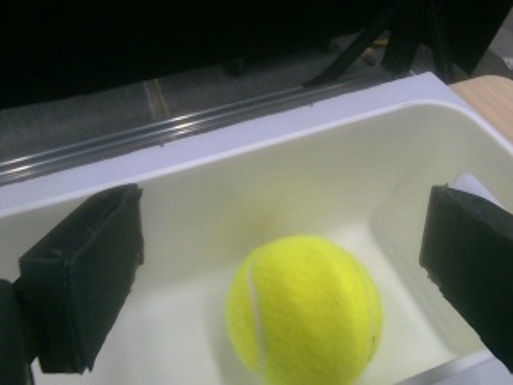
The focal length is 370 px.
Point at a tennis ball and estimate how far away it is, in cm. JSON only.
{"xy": [306, 315], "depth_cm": 13.9}
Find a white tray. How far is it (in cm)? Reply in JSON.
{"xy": [288, 158], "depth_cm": 15.7}
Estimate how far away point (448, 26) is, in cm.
117.2
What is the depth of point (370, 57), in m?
1.460
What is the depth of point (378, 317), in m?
0.157
